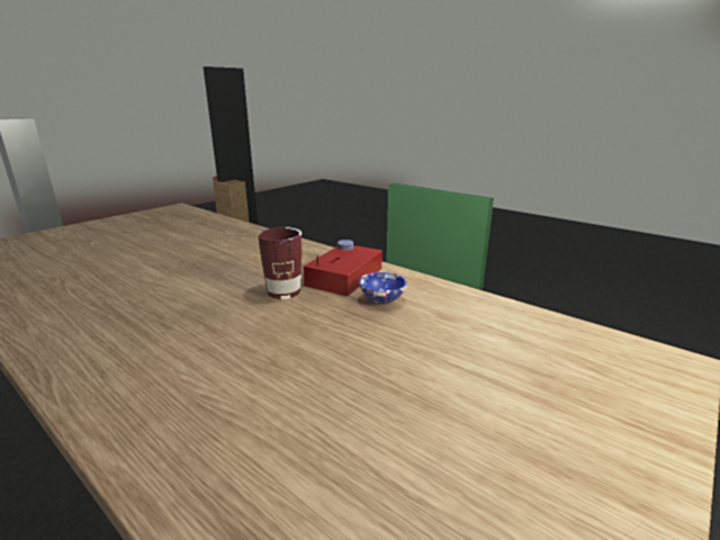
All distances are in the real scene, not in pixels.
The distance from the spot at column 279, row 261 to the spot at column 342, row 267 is 15.9 cm.
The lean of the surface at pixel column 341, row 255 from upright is 88°.
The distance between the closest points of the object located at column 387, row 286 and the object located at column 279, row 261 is 13.9 cm.
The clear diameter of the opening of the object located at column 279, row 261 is 8.9 cm.
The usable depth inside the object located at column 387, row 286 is 4.0 cm.
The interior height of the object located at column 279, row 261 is 14.2 cm.
